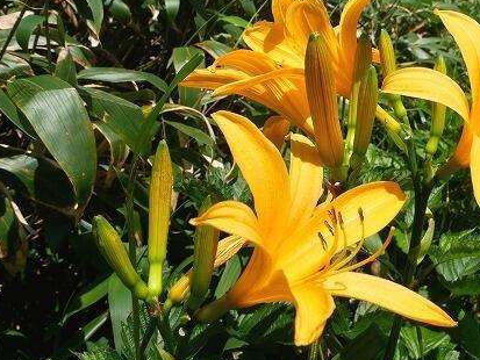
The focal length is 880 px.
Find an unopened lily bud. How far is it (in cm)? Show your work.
Location: (158, 217)
Edges: (153, 296), (163, 142)
Span in the image = sqrt((163 - 153)**2 + (296 - 142)**2) = 154 px
Actual span ~ 5.9 cm
Depth = focal length * actual span / span in the image = 880 * 5.9 / 154 = 33.7 cm
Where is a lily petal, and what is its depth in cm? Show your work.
Location: (259, 173)
Edges: (230, 112), (284, 236)
Span in the image = sqrt((284 - 230)**2 + (236 - 112)**2) = 135 px
Actual span ~ 5.2 cm
Depth = focal length * actual span / span in the image = 880 * 5.2 / 135 = 33.9 cm
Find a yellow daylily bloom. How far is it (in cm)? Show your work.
Location: (305, 235)
Edges: (214, 114), (442, 325)
Span in the image = sqrt((442 - 214)**2 + (325 - 114)**2) = 311 px
Actual span ~ 12.1 cm
Depth = focal length * actual span / span in the image = 880 * 12.1 / 311 = 34.2 cm
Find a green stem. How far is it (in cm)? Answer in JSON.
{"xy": [410, 261], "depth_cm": 39.5}
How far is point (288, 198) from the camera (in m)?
0.347
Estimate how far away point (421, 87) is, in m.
0.378
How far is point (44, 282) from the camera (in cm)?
57.2
